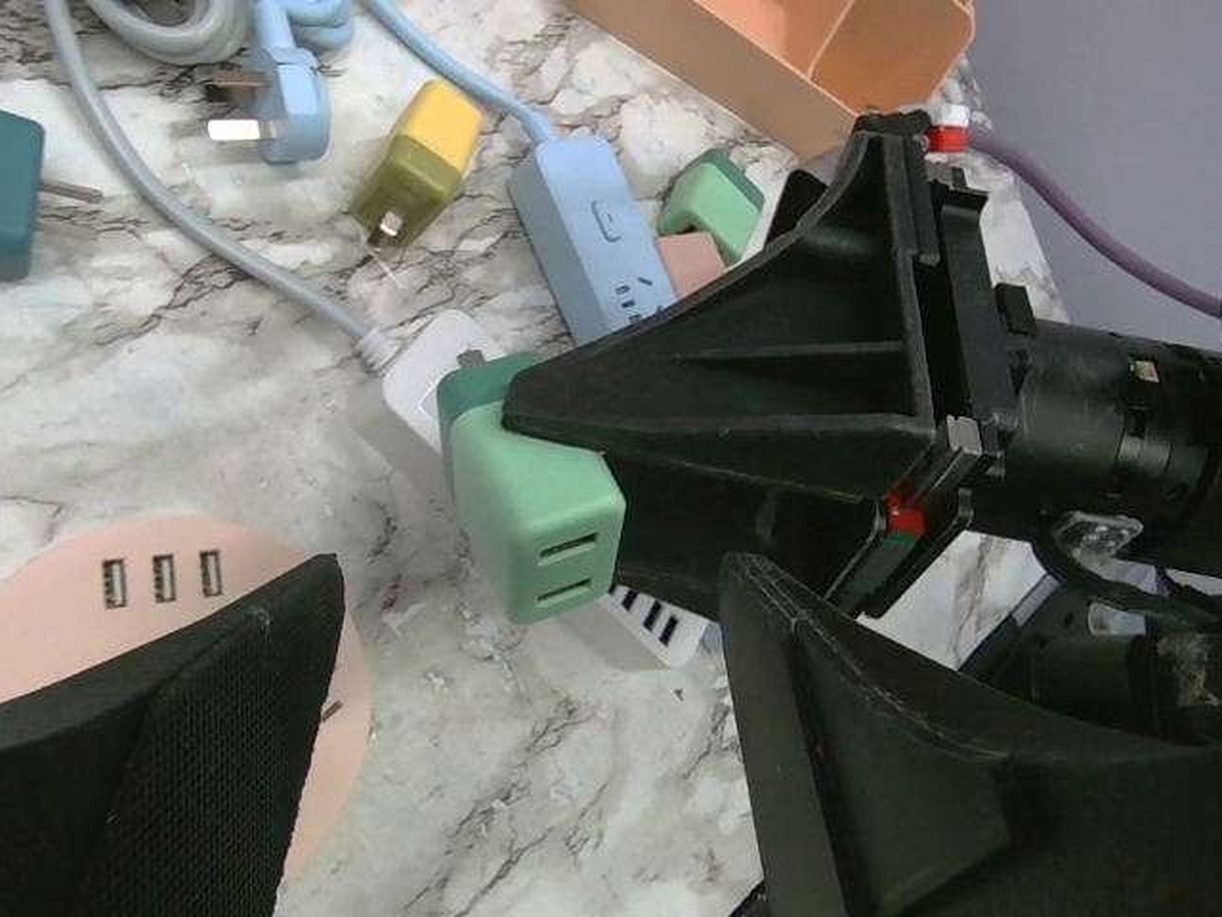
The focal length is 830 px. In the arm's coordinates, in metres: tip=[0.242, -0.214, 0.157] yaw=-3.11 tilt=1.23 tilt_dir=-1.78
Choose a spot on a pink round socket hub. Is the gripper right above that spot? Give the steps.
Pink round socket hub: pixel (144, 574)
Where the gripper would land: (280, 631)
Offset right in the picture: about -0.046 m
Offset up in the picture: about 0.010 m
Picture right, in the arm's axes = (cos(yaw), sin(yaw)) = (cos(-3.11), sin(-3.11)) = (-1.000, -0.032)
Picture up, in the arm's axes = (-sin(yaw), cos(yaw)) = (0.032, -1.000)
Move = offset right * picture right + offset up * picture up = -0.046 * (-1.000, -0.032) + 0.010 * (0.032, -1.000) = (0.046, -0.009) m
Target = tip + move = (0.242, -0.214) + (0.046, -0.009) = (0.288, -0.223) m
Distance to move = sqrt(0.046^2 + (-0.009)^2) = 0.047 m
Lined up (within 0.02 m)? 0.047 >= 0.02, so no
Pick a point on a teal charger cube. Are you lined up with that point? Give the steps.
Teal charger cube: pixel (537, 495)
Where the gripper would land: (280, 631)
Offset right in the picture: about 0.004 m
Offset up in the picture: about 0.015 m
Picture right, in the arm's axes = (cos(yaw), sin(yaw)) = (cos(-3.11), sin(-3.11)) = (-1.000, -0.032)
Picture up, in the arm's axes = (-sin(yaw), cos(yaw)) = (0.032, -1.000)
Move = offset right * picture right + offset up * picture up = 0.004 * (-1.000, -0.032) + 0.015 * (0.032, -1.000) = (-0.004, -0.015) m
Target = tip + move = (0.242, -0.214) + (-0.004, -0.015) = (0.238, -0.229) m
Distance to move = sqrt((-0.004)^2 + (-0.015)^2) = 0.016 m
Lined up (within 0.02 m)? 0.016 < 0.02, so yes
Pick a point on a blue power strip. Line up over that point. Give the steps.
Blue power strip: pixel (566, 186)
Where the gripper would land: (280, 631)
Offset right in the picture: about 0.088 m
Offset up in the picture: about 0.180 m
Picture right, in the arm's axes = (cos(yaw), sin(yaw)) = (cos(-3.11), sin(-3.11)) = (-1.000, -0.032)
Picture up, in the arm's axes = (-sin(yaw), cos(yaw)) = (0.032, -1.000)
Move = offset right * picture right + offset up * picture up = 0.088 * (-1.000, -0.032) + 0.180 * (0.032, -1.000) = (-0.082, -0.183) m
Target = tip + move = (0.242, -0.214) + (-0.082, -0.183) = (0.160, -0.397) m
Distance to move = sqrt((-0.082)^2 + (-0.183)^2) = 0.201 m
Lined up to begin with (within 0.02 m)? 0.201 >= 0.02, so no
